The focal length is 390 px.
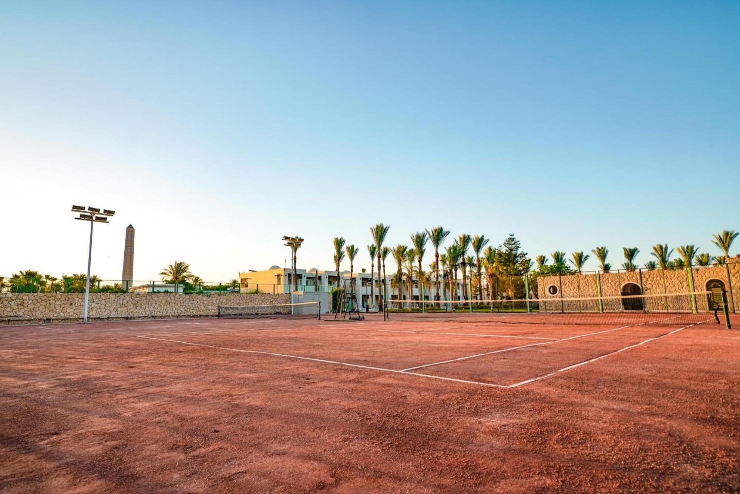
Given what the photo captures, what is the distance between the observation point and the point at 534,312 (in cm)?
3709

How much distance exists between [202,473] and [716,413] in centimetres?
508

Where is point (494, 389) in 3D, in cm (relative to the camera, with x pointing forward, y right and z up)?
(543, 172, -197)

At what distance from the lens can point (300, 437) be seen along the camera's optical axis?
12.5 ft

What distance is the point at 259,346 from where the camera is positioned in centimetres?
1165

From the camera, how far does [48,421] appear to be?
4520 millimetres

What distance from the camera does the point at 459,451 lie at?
11.0 ft

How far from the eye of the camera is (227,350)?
1076cm

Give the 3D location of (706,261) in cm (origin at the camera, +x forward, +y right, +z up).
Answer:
(6744, 5765, -247)

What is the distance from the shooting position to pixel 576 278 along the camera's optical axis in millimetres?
36281

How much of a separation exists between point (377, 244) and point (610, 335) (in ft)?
185

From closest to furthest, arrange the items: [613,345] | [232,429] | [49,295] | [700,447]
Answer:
[700,447] → [232,429] → [613,345] → [49,295]

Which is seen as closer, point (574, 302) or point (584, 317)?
point (584, 317)

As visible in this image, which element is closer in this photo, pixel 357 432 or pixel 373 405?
pixel 357 432

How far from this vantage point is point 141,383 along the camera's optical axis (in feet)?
21.3

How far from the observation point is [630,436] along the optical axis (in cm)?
359

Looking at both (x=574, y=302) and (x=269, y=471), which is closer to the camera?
(x=269, y=471)

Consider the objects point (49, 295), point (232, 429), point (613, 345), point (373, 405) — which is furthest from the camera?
point (49, 295)

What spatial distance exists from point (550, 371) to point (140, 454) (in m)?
6.01

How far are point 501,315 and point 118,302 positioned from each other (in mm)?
35155

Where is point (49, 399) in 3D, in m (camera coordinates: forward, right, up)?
(5.52, -4.50, -2.14)

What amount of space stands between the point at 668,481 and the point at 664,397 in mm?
2607

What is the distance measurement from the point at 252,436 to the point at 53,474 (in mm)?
1551
